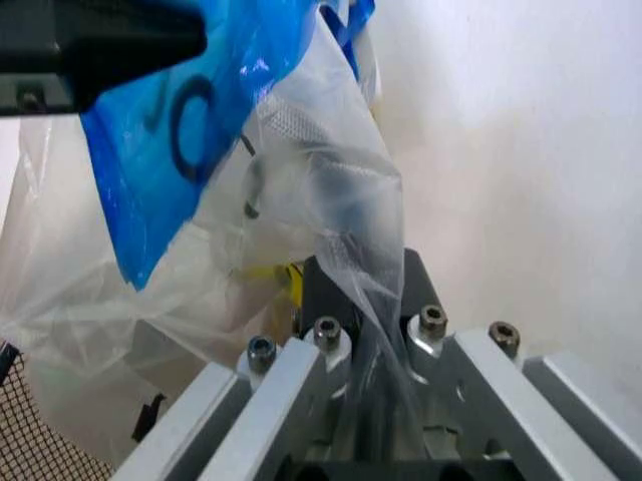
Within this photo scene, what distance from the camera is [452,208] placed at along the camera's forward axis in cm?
40.8

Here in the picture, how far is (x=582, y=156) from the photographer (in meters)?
0.352

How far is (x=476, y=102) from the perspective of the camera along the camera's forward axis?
0.362 m

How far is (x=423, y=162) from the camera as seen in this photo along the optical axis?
0.399m

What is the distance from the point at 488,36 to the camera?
0.338 metres

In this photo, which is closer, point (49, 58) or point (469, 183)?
point (49, 58)

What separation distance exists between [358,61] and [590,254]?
1.054ft

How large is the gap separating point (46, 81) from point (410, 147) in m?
0.366

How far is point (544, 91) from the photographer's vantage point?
1.120 feet

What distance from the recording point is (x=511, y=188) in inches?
15.06

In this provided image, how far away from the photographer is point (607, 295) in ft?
1.294

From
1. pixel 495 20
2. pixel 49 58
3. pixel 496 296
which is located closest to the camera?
pixel 49 58

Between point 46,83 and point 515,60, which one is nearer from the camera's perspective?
point 46,83

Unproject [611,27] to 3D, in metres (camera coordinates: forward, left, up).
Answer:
(0.310, -0.279, 0.155)

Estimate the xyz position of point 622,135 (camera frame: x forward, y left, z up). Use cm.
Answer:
(33.7, -31.5, 8.4)

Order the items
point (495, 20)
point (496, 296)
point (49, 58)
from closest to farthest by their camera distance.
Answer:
1. point (49, 58)
2. point (495, 20)
3. point (496, 296)

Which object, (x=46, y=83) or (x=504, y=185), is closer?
(x=46, y=83)

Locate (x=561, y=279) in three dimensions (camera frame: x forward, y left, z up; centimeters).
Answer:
(40.2, -30.0, -3.2)

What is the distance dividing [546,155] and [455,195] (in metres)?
0.098

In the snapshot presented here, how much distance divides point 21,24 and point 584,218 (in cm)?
47.9

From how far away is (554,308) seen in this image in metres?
0.417

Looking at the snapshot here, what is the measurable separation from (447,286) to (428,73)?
0.209 metres

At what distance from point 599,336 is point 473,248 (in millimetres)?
180
